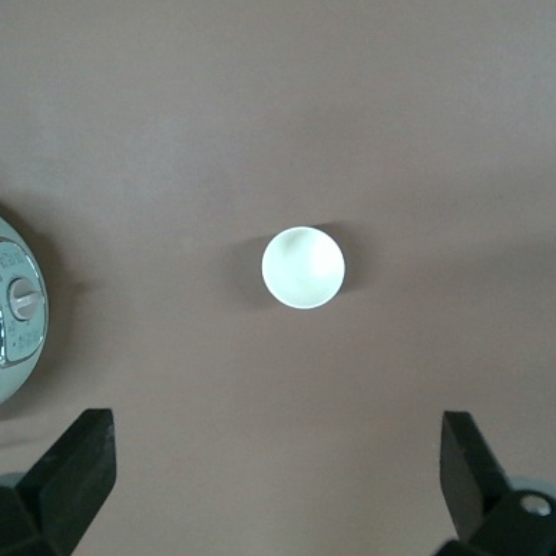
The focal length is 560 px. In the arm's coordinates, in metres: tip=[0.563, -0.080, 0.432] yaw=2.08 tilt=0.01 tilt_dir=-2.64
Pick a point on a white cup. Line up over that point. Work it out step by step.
White cup: at (303, 267)
Going straight down, the gripper lands at: (303, 259)
Offset right in the picture ≈ -0.001 m
Offset up in the picture ≈ -0.008 m
Picture right, in the arm's axes = (cos(yaw), sin(yaw)) = (cos(2.08), sin(2.08)) = (-0.487, 0.873)
Picture up, in the arm's axes = (-sin(yaw), cos(yaw)) = (-0.873, -0.487)
Move = offset right · picture right + offset up · picture up = -0.001 · (-0.487, 0.873) + (-0.008) · (-0.873, -0.487) = (0.007, 0.003) m
Target = tip + move = (0.563, -0.080) + (0.007, 0.003) = (0.570, -0.077) m
Length of the move = √(0.007² + 0.003²) = 0.008 m
Lined up before moving (within 0.02 m)? 0.008 < 0.02, so yes
